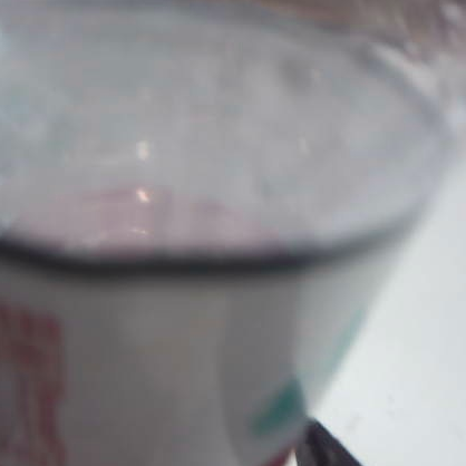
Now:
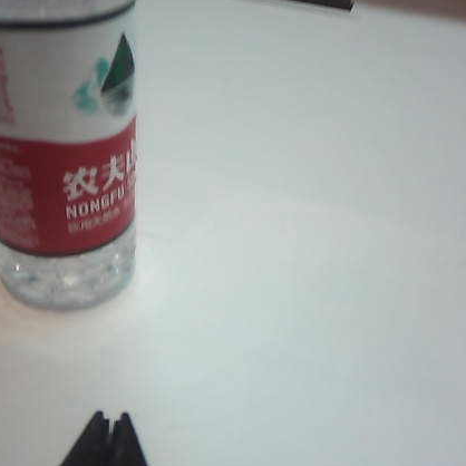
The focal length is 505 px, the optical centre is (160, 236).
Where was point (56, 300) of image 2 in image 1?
out of view
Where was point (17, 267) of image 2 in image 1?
out of view
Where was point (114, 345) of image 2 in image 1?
out of view
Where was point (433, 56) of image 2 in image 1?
out of view
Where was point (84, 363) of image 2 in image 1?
out of view
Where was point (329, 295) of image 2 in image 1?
out of view
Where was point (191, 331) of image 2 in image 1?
out of view
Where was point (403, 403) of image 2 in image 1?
out of view
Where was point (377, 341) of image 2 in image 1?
out of view
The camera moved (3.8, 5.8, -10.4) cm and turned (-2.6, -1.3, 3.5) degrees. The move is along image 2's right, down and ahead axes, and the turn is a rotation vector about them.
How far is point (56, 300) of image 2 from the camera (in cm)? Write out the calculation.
Match in image 1: out of view, so can't triangulate
Depth by eye ~ 21.8 cm
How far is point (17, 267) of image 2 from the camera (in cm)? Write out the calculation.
Match in image 1: out of view, so can't triangulate
Depth by eye ~ 20.6 cm
